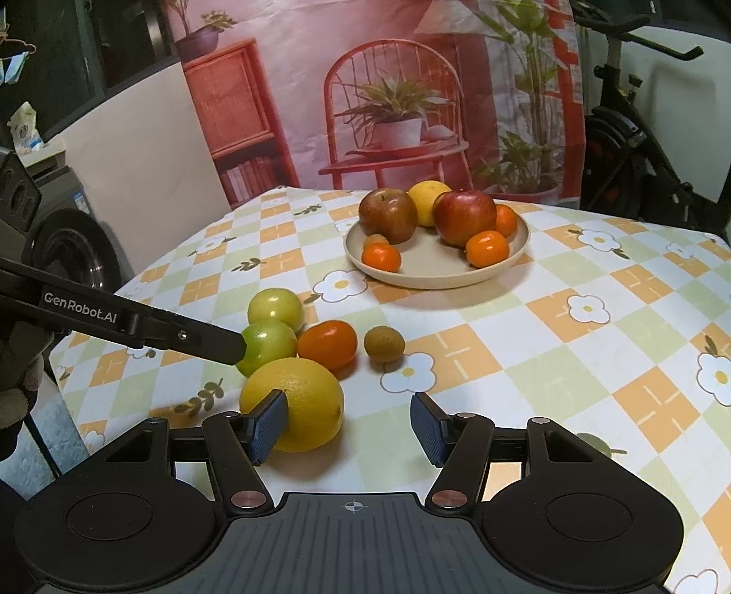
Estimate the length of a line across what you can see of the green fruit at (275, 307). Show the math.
Actual span ≈ 4.6 cm
Edge pixels: (249, 302), (304, 313)
Apparent span = √((304 − 249)² + (313 − 302)²) = 56 px
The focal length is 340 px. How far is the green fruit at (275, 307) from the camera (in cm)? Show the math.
Distance = focal length × actual span ÷ apparent span = 340 × 4.6 ÷ 56 = 27.9 cm
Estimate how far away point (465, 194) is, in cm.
30.2
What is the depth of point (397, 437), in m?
0.194
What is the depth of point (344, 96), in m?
0.777
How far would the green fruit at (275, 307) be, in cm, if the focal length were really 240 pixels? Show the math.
Distance = focal length × actual span ÷ apparent span = 240 × 4.6 ÷ 56 = 19.7 cm
